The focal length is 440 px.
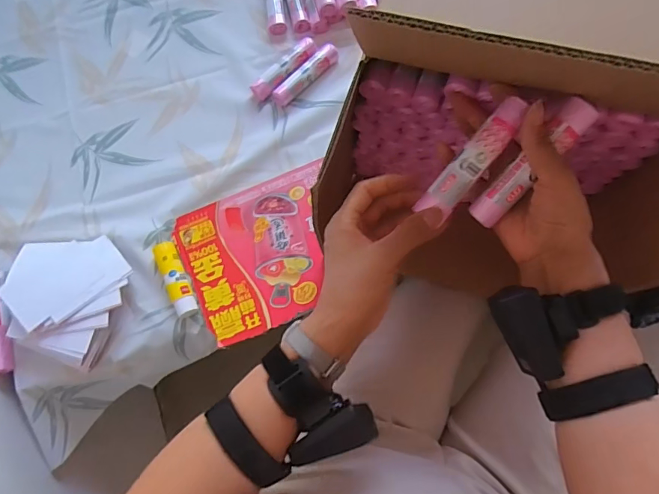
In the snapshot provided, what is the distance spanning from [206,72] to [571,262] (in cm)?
59.9

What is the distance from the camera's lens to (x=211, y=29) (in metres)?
0.73

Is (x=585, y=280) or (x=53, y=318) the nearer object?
(x=585, y=280)

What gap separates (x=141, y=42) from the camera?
72.4cm

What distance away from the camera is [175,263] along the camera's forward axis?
0.59m

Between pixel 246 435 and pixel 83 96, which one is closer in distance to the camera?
pixel 246 435

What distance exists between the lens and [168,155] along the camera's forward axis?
0.67 metres

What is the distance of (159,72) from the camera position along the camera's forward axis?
70.8 cm

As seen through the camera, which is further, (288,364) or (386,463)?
(386,463)

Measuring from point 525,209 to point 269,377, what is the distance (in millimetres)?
250

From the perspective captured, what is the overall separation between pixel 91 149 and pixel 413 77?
0.51 metres

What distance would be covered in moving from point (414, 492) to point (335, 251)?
0.705 ft

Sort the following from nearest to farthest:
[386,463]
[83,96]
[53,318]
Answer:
[386,463], [53,318], [83,96]

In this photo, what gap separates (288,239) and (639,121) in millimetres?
419

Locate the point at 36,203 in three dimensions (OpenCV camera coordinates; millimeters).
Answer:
(-432, -65, 649)

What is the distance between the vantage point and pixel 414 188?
1.315 ft

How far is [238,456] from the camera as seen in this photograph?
0.32 meters

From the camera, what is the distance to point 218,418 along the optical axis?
1.092 feet

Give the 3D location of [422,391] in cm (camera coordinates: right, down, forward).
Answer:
(10.7, 16.7, 50.7)

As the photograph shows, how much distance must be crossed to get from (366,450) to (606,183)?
1.248 ft

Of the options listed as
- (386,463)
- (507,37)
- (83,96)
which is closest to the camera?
(507,37)

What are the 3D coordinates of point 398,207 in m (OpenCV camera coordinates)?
(0.064, -0.036, 0.404)

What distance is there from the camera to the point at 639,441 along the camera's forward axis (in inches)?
11.61
